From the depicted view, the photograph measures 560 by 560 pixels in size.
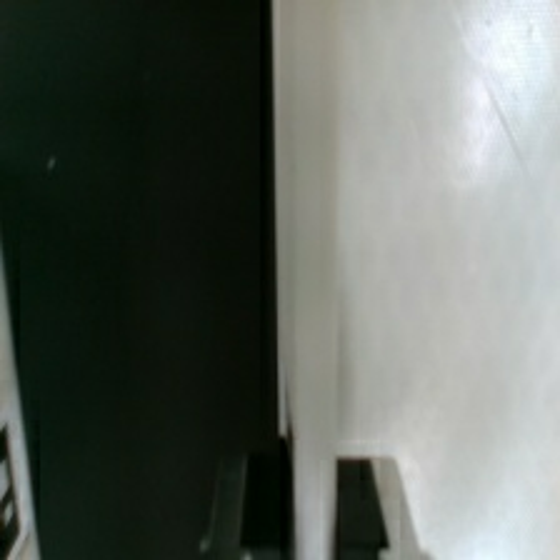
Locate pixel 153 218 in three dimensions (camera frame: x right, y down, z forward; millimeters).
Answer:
(-35, -9, 106)

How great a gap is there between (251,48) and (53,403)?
0.08 m

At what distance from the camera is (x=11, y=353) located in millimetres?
108

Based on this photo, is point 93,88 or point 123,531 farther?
point 123,531

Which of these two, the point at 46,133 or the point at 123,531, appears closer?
the point at 46,133

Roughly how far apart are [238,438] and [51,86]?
0.07m

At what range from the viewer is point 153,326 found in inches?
4.38

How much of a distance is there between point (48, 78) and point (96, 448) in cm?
5.9

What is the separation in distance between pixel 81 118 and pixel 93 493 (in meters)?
0.06

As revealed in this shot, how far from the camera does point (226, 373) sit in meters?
0.12

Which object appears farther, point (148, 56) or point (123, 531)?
point (123, 531)

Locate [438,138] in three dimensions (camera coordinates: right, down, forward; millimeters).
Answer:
(43, -21, 110)

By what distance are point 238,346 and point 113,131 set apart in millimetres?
46

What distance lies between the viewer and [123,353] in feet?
0.37

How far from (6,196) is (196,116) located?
2.01 inches

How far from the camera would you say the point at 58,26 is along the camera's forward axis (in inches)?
3.83

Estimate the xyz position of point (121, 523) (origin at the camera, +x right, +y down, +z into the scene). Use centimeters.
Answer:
(-5.0, 4.3, 12.1)

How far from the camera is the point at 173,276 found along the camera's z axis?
109mm

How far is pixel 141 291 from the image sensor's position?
109 millimetres

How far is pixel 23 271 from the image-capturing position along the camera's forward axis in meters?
0.11

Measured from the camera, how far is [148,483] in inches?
4.69
